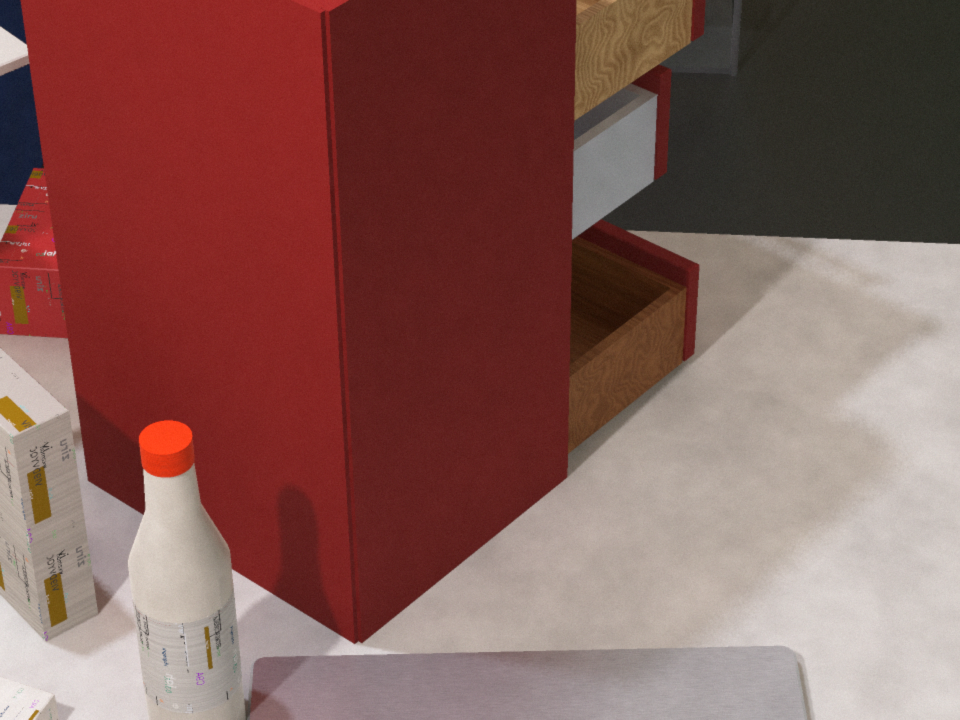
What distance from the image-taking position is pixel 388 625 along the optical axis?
159.5cm

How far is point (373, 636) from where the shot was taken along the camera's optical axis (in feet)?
5.21

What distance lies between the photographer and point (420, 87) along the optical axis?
4.551 feet

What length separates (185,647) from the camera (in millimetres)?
1446

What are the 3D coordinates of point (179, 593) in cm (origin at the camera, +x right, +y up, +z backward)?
(-17.3, -13.5, -141.9)

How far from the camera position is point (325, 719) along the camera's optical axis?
1513 millimetres

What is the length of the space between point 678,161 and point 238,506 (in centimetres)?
165.1

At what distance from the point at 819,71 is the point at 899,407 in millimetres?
1622

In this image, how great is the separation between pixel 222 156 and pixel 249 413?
189 millimetres

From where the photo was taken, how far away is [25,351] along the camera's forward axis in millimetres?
1826

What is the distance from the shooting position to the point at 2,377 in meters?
1.52

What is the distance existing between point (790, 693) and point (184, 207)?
1.569ft

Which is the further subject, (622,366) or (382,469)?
(622,366)

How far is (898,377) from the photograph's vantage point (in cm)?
179.4

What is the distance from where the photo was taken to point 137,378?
1599mm

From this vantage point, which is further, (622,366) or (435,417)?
(622,366)

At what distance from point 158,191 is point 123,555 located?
29.3 cm

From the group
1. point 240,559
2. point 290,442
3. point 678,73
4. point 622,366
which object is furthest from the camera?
point 678,73

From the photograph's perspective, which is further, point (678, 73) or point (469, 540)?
point (678, 73)

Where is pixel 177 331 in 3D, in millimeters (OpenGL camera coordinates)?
(-189, 18, -1540)

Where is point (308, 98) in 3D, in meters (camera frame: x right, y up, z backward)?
(-0.093, 0.142, -1.337)

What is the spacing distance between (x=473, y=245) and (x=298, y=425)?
0.502 feet

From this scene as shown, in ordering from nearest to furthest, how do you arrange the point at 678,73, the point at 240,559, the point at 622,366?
the point at 240,559
the point at 622,366
the point at 678,73
